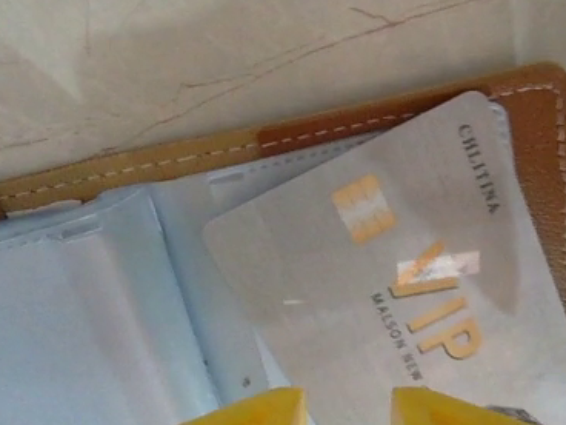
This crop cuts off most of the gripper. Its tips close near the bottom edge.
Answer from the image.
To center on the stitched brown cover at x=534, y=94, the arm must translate right.
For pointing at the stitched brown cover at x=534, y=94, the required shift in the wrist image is up.
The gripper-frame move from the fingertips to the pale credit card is 0.007 metres right, 0.009 metres up and 0.027 metres forward.
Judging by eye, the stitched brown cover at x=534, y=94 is 0.111 metres from the camera.
